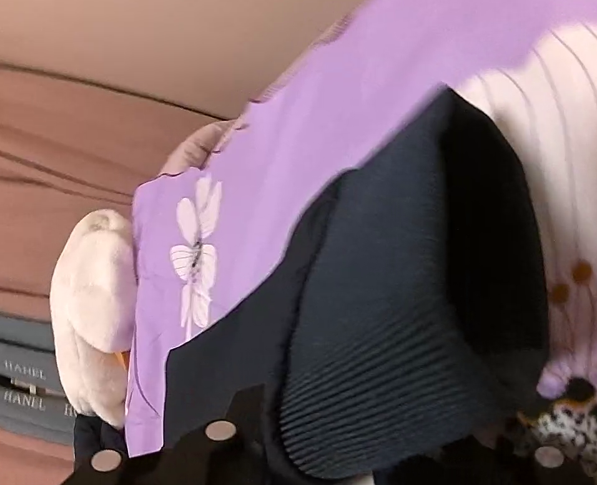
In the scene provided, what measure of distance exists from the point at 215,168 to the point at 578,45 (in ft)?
1.464

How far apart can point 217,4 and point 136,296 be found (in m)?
0.648

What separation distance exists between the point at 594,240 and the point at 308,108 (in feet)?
0.764

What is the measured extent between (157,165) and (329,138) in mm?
1253

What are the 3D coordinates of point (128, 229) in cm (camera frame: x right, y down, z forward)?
(-34.6, -2.9, 72.9)

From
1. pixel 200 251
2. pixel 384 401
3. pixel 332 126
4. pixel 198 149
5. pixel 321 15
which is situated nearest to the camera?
pixel 384 401

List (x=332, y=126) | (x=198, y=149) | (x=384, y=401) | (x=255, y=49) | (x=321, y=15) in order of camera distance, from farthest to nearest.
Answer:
1. (x=255, y=49)
2. (x=321, y=15)
3. (x=198, y=149)
4. (x=332, y=126)
5. (x=384, y=401)

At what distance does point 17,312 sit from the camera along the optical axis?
1.085 meters

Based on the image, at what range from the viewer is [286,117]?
31.2 cm

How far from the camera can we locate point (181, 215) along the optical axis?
595 mm

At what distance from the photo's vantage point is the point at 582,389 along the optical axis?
68 mm

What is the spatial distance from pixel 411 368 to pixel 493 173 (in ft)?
0.207

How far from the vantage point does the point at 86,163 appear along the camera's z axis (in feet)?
3.968

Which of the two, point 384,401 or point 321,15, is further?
point 321,15

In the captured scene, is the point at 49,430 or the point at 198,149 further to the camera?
the point at 49,430

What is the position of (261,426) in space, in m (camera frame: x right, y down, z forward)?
(-0.009, 0.041, 0.080)

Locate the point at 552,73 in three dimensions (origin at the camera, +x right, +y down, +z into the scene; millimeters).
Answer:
(78, -54, 92)

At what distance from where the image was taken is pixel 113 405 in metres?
0.742

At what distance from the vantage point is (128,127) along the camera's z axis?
1.274m

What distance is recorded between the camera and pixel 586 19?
80mm

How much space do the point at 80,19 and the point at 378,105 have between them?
3.345ft

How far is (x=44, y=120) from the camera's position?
3.672ft

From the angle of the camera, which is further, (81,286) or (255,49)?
(255,49)
